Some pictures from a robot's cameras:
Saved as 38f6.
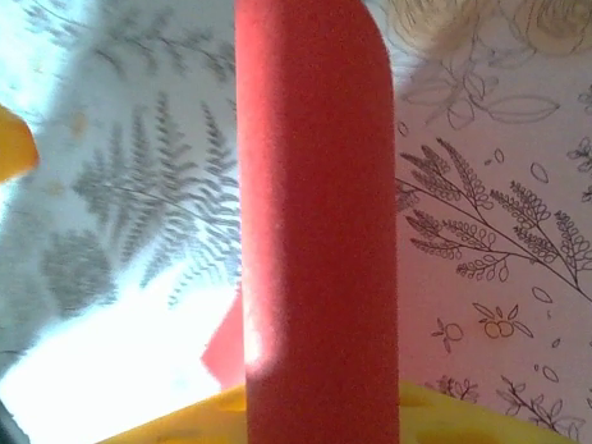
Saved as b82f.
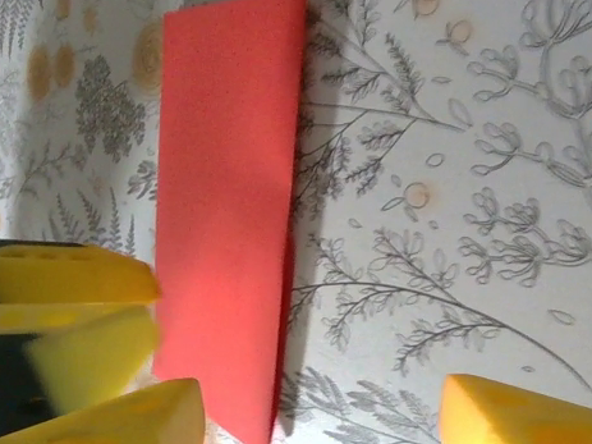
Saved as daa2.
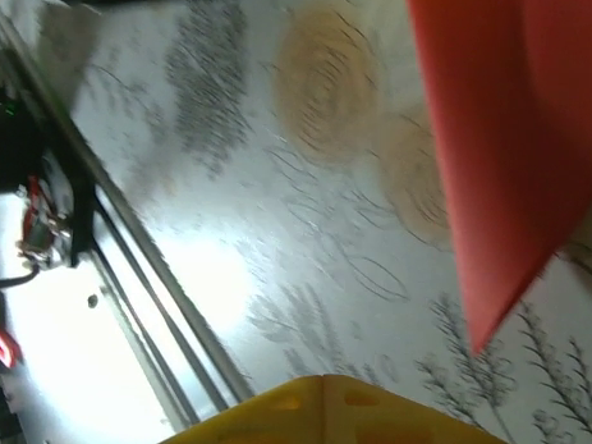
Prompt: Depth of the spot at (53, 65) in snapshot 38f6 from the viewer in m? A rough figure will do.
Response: 0.30 metres.

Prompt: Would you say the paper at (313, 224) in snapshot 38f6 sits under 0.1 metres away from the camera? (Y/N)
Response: Y.

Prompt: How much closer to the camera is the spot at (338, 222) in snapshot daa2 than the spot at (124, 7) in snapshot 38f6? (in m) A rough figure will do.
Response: 0.13 metres.

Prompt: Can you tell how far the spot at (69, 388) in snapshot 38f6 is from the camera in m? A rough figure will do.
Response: 0.30 metres.

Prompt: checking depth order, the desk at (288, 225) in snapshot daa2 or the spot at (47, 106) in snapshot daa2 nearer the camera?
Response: The desk at (288, 225) in snapshot daa2.

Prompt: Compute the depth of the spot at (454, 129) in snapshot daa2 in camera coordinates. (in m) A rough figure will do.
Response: 0.10 metres.

